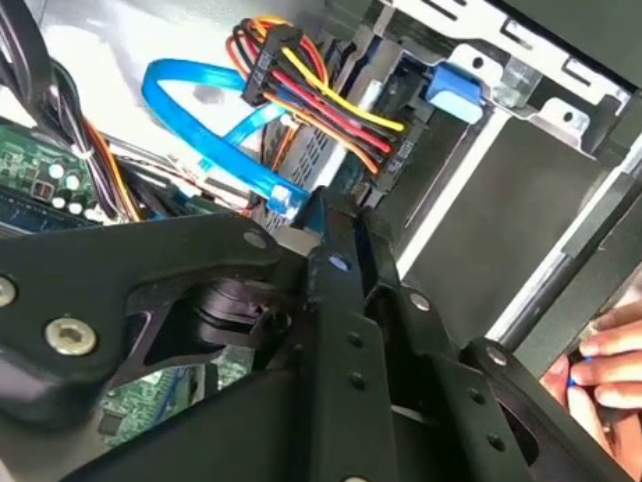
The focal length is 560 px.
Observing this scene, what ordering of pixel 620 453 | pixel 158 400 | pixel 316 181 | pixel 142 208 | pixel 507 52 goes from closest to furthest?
pixel 507 52
pixel 316 181
pixel 142 208
pixel 158 400
pixel 620 453

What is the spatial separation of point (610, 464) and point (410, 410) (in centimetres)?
3.8

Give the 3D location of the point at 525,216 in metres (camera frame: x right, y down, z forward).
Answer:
(0.083, -0.010, 0.227)

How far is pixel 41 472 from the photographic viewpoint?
0.061 metres

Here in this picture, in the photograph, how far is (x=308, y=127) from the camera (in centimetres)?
23.7

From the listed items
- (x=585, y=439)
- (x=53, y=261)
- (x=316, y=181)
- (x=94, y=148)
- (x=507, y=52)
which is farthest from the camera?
(x=94, y=148)

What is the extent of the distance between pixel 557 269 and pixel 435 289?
0.319ft

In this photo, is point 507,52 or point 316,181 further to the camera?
point 316,181

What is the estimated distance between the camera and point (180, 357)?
10.3 cm

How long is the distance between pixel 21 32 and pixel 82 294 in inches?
5.53

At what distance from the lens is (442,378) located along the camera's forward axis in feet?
0.305

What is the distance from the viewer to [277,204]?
165mm

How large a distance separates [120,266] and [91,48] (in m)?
0.254

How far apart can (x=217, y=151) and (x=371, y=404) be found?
0.109 metres

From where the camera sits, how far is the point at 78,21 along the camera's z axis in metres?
0.288

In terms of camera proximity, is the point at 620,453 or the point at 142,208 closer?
the point at 142,208

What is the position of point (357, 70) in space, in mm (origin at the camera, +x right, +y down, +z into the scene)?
(14, -65, 215)

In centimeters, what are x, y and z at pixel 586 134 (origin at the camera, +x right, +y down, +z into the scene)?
(8.4, -3.4, 17.8)

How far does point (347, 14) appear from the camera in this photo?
14.3 centimetres

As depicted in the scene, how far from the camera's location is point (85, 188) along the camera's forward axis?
1.017ft

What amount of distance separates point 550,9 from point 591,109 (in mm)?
42

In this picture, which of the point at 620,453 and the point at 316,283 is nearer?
the point at 316,283

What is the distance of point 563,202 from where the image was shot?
20.0 centimetres
